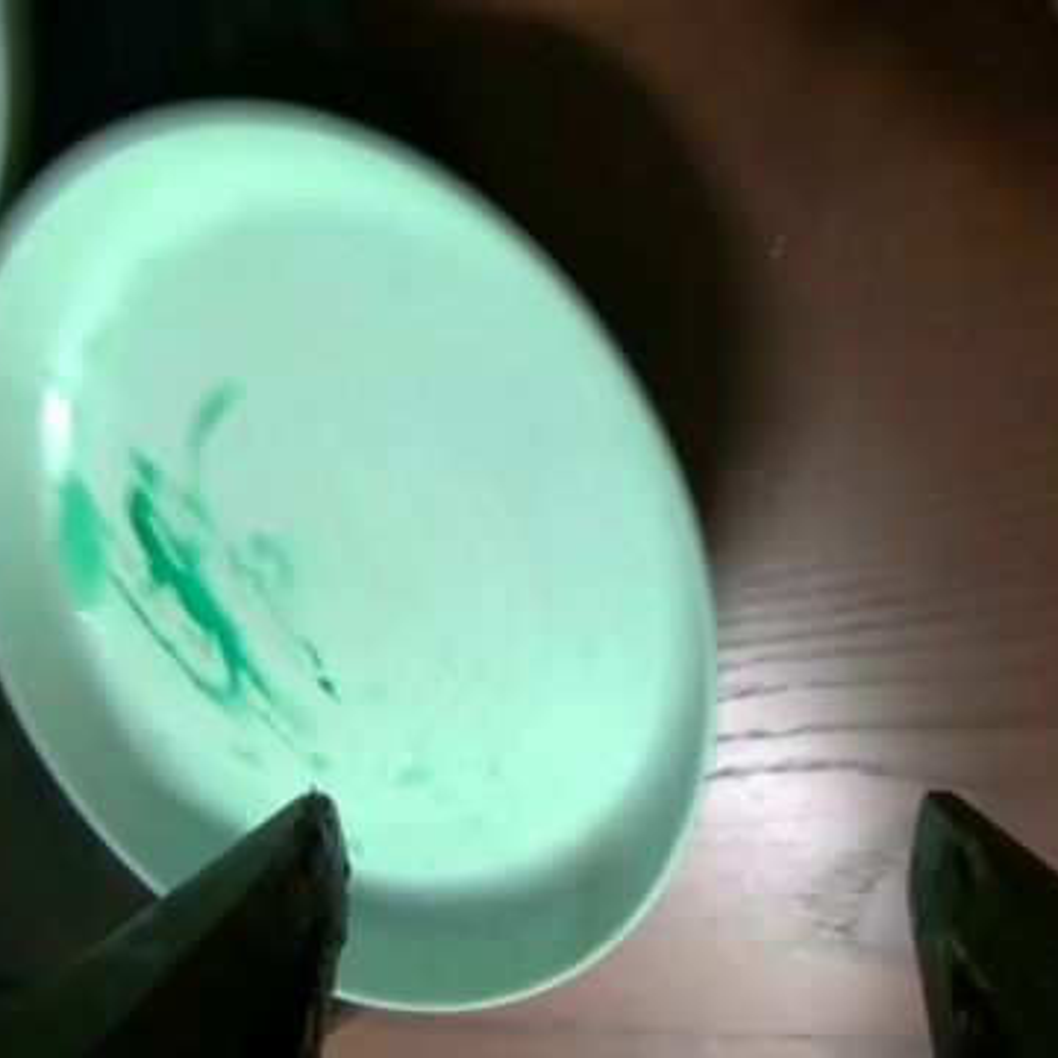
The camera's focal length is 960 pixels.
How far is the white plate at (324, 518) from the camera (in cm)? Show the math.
Actual span ≈ 20.4 cm
Edge pixels: (93, 141), (568, 973)
Span in pixels = sqrt((568 - 93)^2 + (973 - 141)^2) = 958 px
Depth = focal length * actual span / span in pixels = 960 * 20.4 / 958 = 20.4 cm
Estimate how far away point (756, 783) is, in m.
0.225
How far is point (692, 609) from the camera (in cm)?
19.6
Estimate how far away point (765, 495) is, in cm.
20.4
